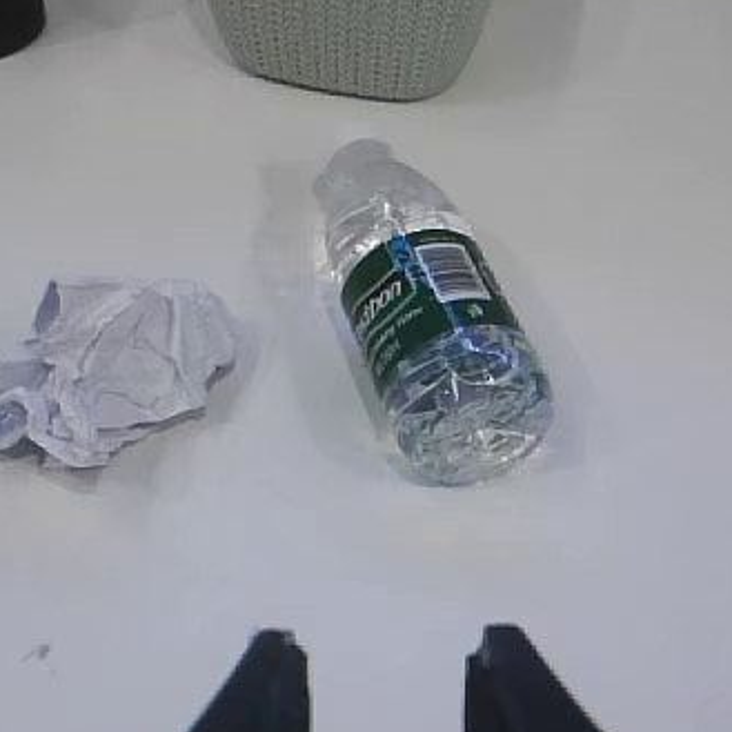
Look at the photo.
**Question:** What's the minimum gripper opening that fits around the bottle at pixel (432,319)?
**Answer:** About 6.1 cm across.

